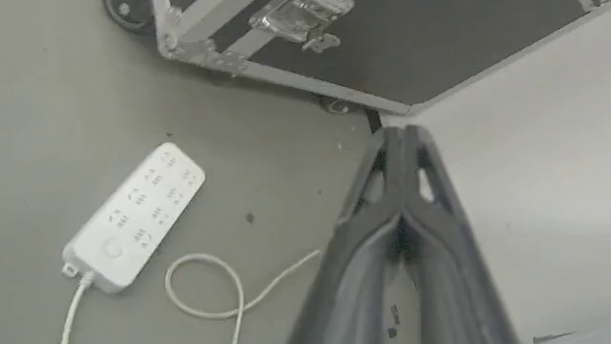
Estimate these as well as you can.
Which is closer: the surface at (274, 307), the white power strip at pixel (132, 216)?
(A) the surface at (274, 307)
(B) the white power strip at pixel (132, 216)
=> B
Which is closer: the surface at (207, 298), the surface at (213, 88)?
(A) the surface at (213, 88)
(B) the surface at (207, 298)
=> B
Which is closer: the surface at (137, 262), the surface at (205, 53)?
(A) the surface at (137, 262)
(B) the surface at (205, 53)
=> A
